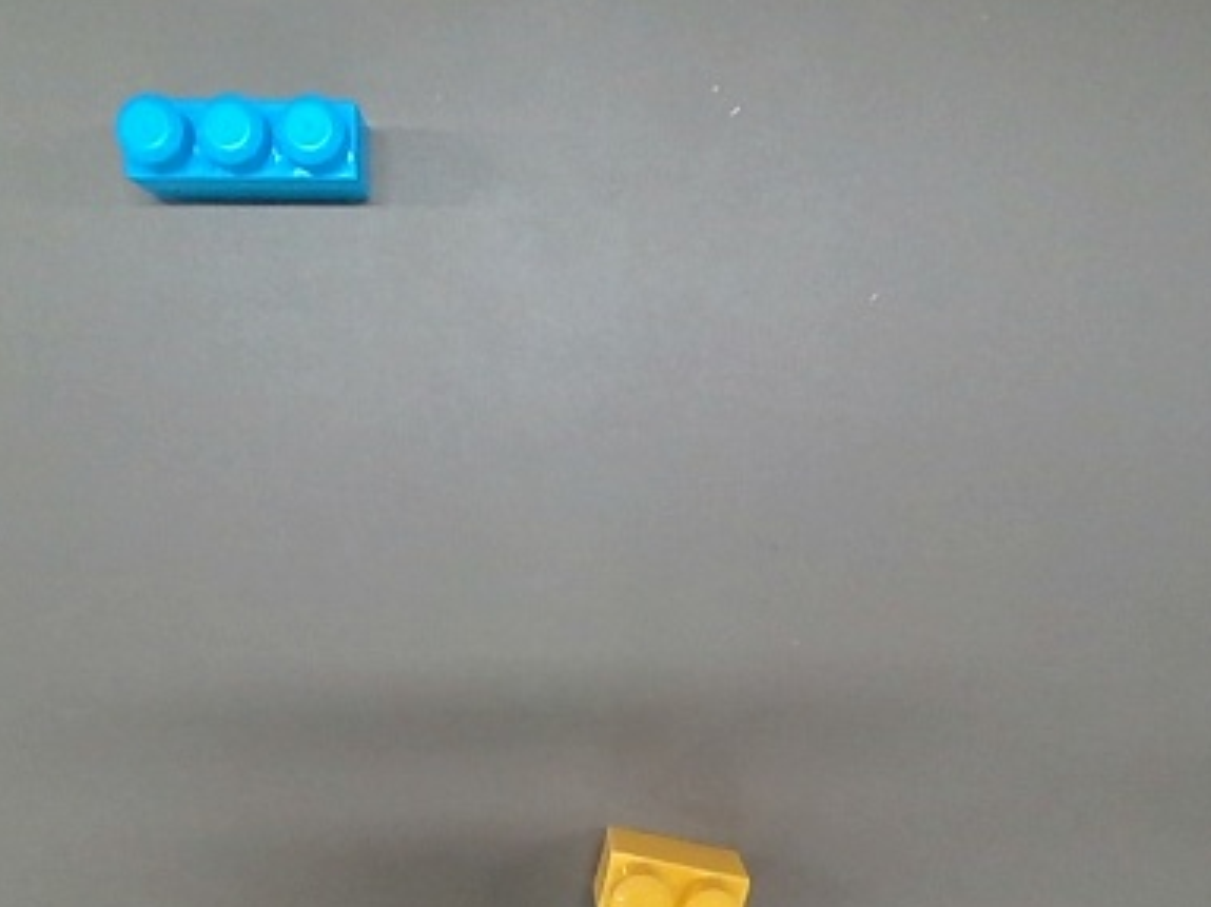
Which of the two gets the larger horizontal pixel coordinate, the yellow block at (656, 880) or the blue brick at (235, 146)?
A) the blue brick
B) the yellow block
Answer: B
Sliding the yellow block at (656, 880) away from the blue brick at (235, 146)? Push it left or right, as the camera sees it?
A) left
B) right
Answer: B
